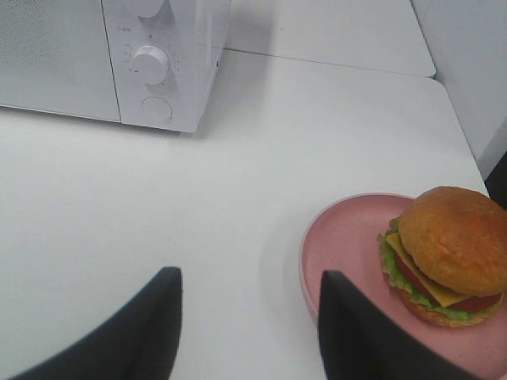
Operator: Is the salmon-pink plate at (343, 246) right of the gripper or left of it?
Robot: right
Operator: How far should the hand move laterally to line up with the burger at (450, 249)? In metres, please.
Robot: right by 0.157 m
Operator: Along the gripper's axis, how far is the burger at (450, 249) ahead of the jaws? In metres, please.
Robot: 0.192 m
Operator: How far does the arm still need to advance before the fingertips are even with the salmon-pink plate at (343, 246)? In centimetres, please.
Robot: 26.7 cm
